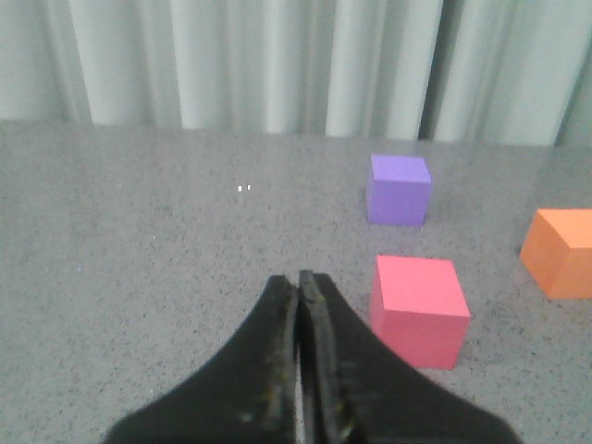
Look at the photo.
Along the viewing direction, how far away is the spot at pixel [226, 55]? Tell me briefly.
Estimated at 69.6 centimetres.

Along the viewing direction, how far away is the spot at pixel [265, 243]? Tell me briefly.
Estimated at 47.8 centimetres.

Along the viewing direction, how far away is the spot at pixel [386, 66]? Tell me briefly.
Estimated at 68.8 centimetres.

Along the viewing direction, how far away is the spot at pixel [388, 370]? Tell me briefly.
Estimated at 7.3 centimetres.

Along the viewing direction, how far away is the spot at pixel [310, 174]? Tell me briefly.
Estimated at 61.0 centimetres.

Along the viewing direction, how far away is the spot at pixel [413, 54]? Tell me briefly.
Estimated at 65.8 centimetres.

What is the depth value of the spot at pixel [468, 240]? Answer in a sentence.
Its depth is about 49.4 centimetres.

